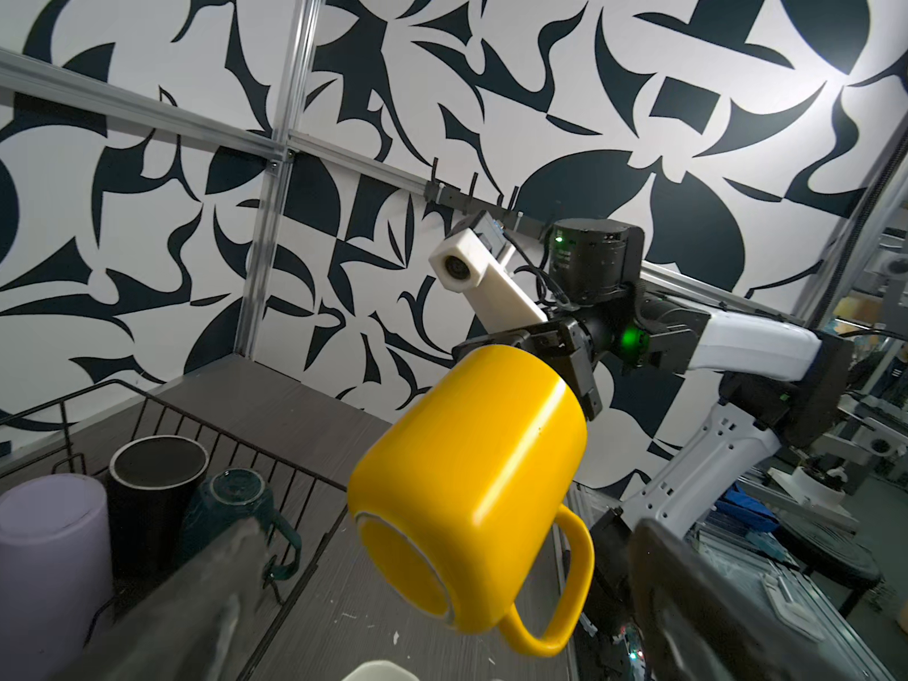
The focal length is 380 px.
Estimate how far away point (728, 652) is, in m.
0.064
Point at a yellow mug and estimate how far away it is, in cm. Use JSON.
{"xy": [459, 483], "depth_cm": 13.9}
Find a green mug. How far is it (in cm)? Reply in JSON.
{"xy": [232, 497], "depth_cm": 34.5}
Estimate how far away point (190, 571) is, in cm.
7.3
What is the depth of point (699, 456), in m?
0.457
